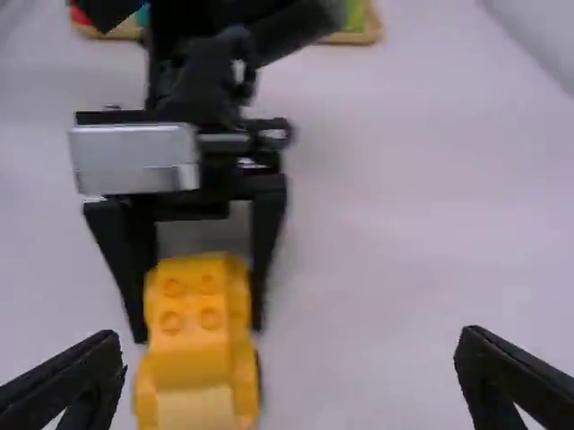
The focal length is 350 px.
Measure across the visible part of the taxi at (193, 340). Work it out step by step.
Real span ≈ 5.0 cm
Endpoints: (148, 340), (253, 340)
Apparent span = 253 - 148 = 105 px
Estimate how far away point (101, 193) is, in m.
0.120
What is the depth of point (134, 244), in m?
0.186
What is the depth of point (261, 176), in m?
0.185
